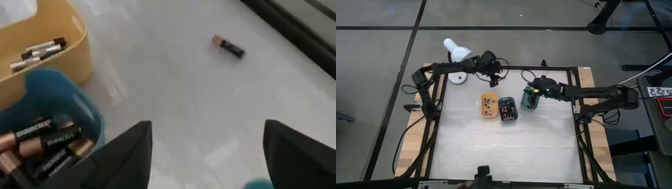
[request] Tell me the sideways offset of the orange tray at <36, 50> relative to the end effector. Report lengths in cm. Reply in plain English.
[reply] The TCP must translate sideways to align with the orange tray at <36, 50>, by 17.3 cm to the left.
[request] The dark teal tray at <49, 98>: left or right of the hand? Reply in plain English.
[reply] From the hand's current position, the dark teal tray at <49, 98> is to the left.
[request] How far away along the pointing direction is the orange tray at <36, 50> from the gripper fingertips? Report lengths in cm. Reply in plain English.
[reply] Counting only the direction the gripper points, the orange tray at <36, 50> is ahead of the jaw tips by 21.4 cm.
